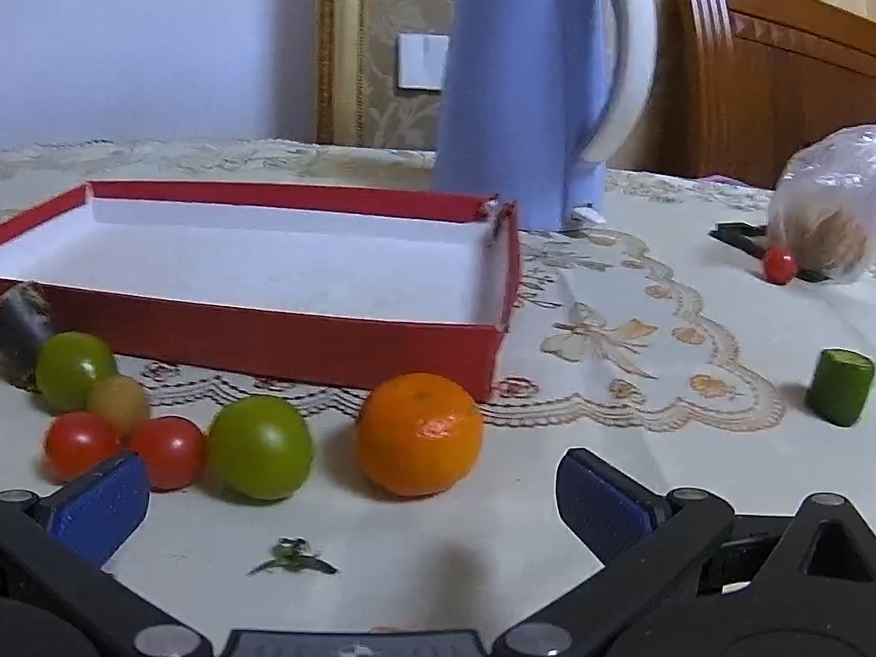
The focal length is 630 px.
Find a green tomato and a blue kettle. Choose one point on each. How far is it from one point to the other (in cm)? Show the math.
Green tomato: at (260, 448), depth ≈ 19.2 cm
Blue kettle: at (532, 120), depth ≈ 44.8 cm
Difference in the image plane ≈ 24.5 cm
Depth difference = 44.8 − 19.2 = 25.6 cm
Distance = √(difference in the image plane² + depth difference²) = √(24.5² + 25.6²) = 35.4 cm
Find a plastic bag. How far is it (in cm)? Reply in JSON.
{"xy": [837, 204], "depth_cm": 35.6}
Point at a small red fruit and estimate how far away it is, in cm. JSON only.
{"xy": [781, 269], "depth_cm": 38.2}
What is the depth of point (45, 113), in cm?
103.6
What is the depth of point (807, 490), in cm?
19.5
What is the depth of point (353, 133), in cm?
99.9
